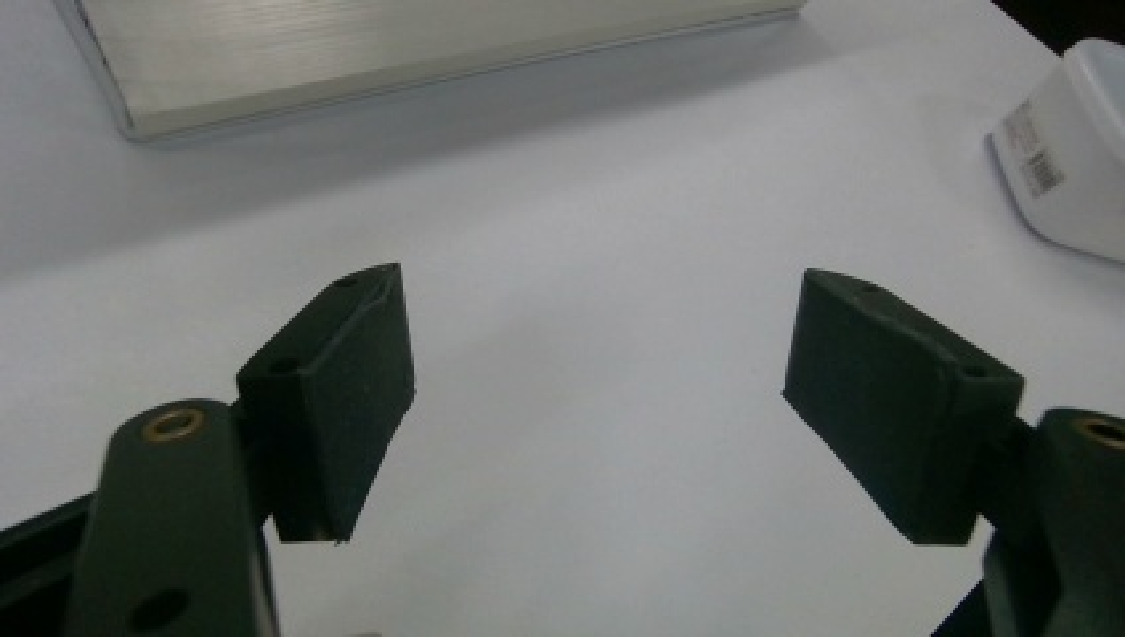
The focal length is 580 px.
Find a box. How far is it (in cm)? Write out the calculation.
Pixel: (1067, 147)
Opposite edges: (1057, 65), (1057, 242)
Size in the image = 242 − 65 = 177 px
True size ≈ 10.1 cm
Distance from the camera = focal length × true size ÷ size in the image = 580 × 10.1 ÷ 177 = 33.1 cm
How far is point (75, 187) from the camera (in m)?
0.201
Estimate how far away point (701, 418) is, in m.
0.220
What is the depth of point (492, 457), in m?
0.192
